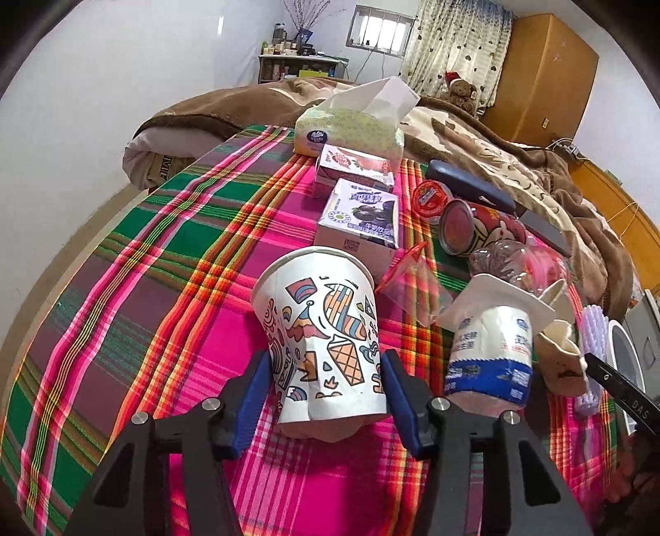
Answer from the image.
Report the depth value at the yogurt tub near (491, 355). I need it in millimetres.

Its depth is about 97 mm.

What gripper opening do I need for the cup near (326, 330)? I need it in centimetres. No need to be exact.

That'd be about 5 cm.

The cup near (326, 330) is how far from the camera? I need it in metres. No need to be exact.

Close to 0.10 m.

